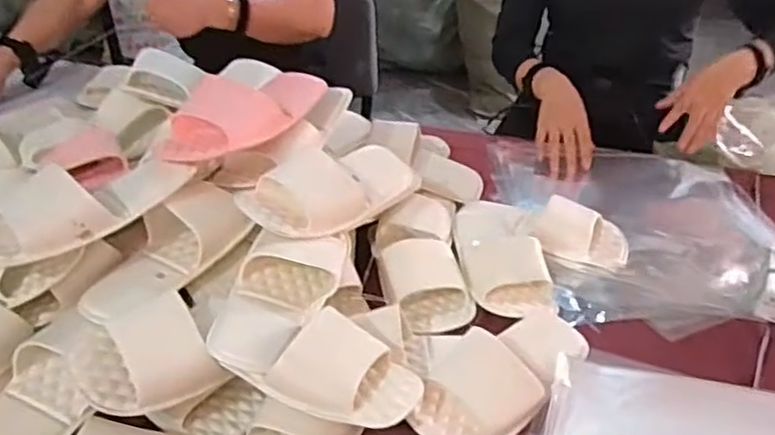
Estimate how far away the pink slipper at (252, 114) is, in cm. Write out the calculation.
Edge pixels: (164, 137), (327, 90)
True size across the line of sight ≈ 19.5 cm
Size in the image = √((327 - 164)² + (137 - 90)²) = 170 px
Focal length ≈ 680 px
Distance from the camera = focal length × true size / size in the image = 680 × 19.5 / 170 = 78.0 cm
